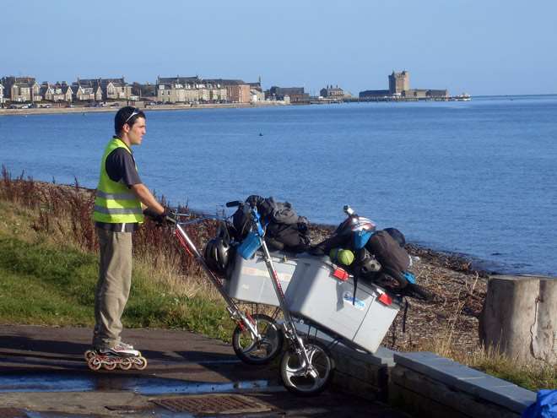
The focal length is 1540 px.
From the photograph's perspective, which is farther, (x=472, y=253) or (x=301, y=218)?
(x=472, y=253)

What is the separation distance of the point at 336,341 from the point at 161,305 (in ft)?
15.9

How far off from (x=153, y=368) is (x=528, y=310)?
424 cm

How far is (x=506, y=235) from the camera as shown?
47.2 meters

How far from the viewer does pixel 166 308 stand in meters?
15.7

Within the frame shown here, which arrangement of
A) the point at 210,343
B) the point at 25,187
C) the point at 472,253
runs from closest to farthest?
the point at 210,343 < the point at 25,187 < the point at 472,253

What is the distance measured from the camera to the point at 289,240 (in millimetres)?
11336

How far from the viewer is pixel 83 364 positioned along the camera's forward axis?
12.4m

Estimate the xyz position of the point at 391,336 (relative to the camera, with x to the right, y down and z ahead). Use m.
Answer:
(1.46, 1.65, 19.97)

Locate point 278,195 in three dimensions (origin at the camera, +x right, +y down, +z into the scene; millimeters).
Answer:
(17, -560, 63885)

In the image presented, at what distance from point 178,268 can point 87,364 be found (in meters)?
9.88

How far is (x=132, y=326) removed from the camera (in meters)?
15.2

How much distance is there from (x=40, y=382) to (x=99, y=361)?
0.74 m

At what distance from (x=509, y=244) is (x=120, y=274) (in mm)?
32937

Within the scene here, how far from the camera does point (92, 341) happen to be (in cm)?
1311

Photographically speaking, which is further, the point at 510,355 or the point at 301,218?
the point at 510,355

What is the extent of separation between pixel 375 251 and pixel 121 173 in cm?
228

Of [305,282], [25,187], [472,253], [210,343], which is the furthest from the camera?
[472,253]

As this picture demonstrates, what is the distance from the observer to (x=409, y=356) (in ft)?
35.8

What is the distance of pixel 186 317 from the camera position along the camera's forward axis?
1534 cm

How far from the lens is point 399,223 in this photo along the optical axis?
50971mm

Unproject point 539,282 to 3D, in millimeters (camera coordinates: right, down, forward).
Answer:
(2474, 695, 14589)

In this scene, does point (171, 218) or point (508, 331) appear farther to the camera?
point (508, 331)
